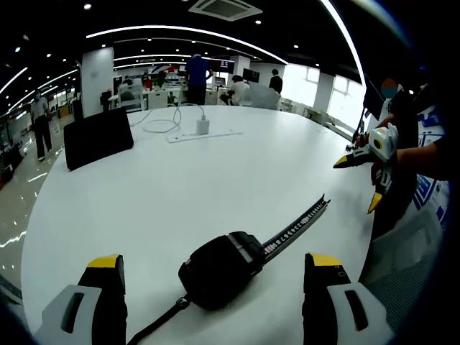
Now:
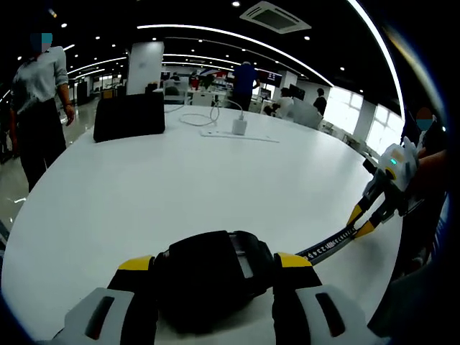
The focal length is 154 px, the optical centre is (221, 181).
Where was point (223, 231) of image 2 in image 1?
[223, 236]
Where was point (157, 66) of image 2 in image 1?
[109, 73]
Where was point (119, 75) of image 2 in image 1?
[72, 89]
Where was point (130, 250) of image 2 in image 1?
[146, 267]
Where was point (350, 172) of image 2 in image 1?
[315, 146]
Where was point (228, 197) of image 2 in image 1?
[211, 198]
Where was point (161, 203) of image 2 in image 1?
[156, 218]
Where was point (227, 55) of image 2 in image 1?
[177, 49]
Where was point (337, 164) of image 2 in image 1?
[300, 143]
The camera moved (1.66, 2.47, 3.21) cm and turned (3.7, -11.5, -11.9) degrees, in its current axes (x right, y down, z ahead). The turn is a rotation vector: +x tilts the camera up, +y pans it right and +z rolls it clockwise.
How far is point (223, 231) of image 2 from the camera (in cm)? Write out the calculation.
Match in image 1: (223, 236)
Lens distortion: small
Corrected for the turn = (223, 236) rotated by (-3.7, 11.5, 11.9) degrees = (242, 251)
Parallax in y = 251 - 231 = 20 px
Pixels from centre = 251 - 181 = 70 px
Depth = (focal length × move down - pixels from centre × move ahead) / parallax = (154 × 2.47 - 70 × 3.21) / 20 = (380.38 - 224.7) / 20 = 155.68 / 20 = 7.8 cm
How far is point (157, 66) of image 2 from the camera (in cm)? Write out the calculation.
Match in image 1: (109, 73)
Lens distortion: too large to triangulate
Depth ≈ 355.9 cm
